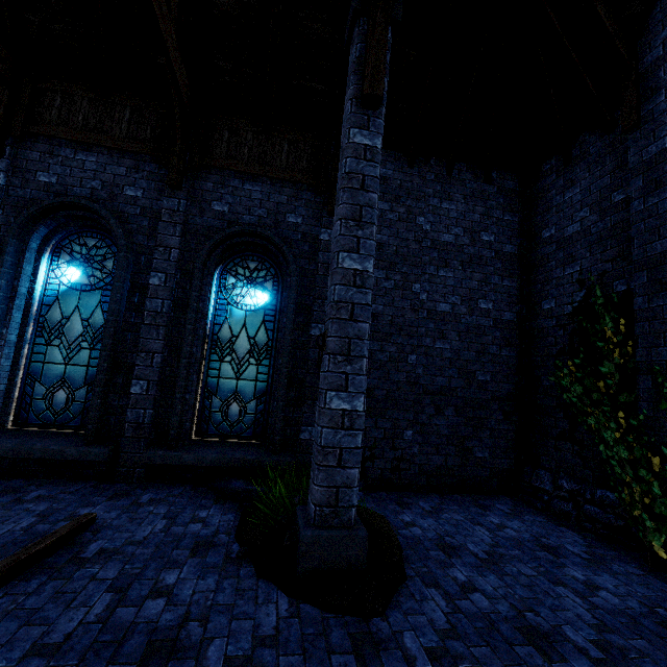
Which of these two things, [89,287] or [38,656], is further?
[89,287]

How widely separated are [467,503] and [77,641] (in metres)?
5.72

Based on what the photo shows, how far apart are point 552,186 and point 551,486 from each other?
5.99 metres

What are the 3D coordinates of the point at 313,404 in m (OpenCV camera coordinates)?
(-0.38, 1.34, 6.26)

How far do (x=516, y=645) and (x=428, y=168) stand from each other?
7.80 metres

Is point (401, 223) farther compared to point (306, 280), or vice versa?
point (401, 223)

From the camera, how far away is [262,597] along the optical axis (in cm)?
303

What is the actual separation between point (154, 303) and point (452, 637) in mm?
6104

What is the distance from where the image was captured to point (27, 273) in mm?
5781

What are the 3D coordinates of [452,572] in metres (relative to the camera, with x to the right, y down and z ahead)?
(1.33, 2.68, 3.73)

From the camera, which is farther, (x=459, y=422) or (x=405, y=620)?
(x=459, y=422)

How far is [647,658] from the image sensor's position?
8.91 ft

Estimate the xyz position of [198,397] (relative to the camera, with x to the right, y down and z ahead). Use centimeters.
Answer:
(-257, 122, 634)

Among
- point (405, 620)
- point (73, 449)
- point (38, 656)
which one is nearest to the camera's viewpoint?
point (38, 656)

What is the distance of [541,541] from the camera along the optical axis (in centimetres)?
476

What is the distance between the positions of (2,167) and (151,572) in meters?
7.06

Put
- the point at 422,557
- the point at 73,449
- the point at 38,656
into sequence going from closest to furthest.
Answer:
the point at 38,656, the point at 422,557, the point at 73,449

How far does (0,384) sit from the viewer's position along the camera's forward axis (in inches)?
215

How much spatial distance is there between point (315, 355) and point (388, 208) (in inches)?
138

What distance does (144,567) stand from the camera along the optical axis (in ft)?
10.9

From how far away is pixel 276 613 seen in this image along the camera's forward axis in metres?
2.84

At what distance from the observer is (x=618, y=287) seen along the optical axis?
541 centimetres

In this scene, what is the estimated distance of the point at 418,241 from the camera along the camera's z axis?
7.14 m
